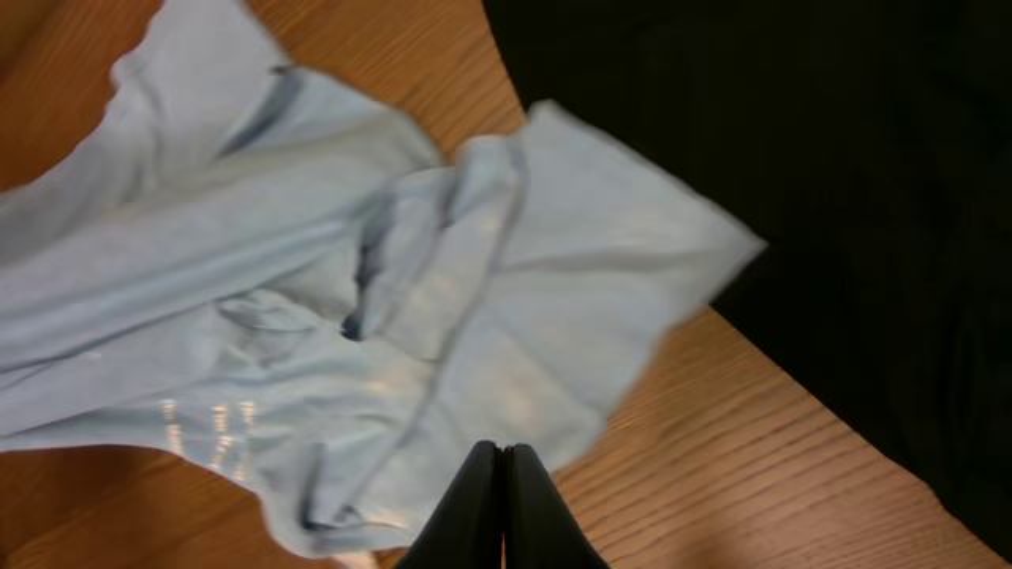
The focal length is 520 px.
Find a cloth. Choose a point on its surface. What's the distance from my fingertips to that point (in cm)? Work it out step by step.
Where the fingertips would meet: at (500, 470), depth ≈ 9.5 cm
Cloth: at (307, 307), depth ≈ 38.8 cm
Ahead = object depth - fingertip depth = 38.8 - 9.5 = 29.3 cm
Right of the fingertips ≈ -14.7 cm
Down from the fingertips ≈ -1.6 cm
Total distance = sqrt(ahead^2 + right^2 + down^2) = sqrt(29.3^2 + (-14.7)^2 + (-1.6)^2) = 32.8 cm
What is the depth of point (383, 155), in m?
0.360
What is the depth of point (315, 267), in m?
0.387
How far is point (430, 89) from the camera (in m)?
0.350
